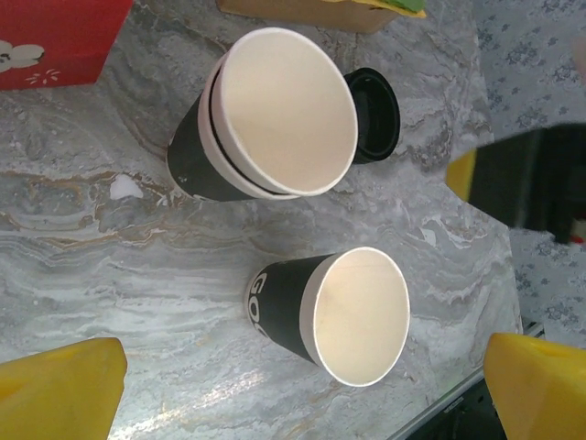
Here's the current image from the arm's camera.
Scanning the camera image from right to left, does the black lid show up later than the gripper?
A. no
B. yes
A
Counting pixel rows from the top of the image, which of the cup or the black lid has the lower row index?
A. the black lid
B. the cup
A
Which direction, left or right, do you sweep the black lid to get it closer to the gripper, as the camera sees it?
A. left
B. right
A
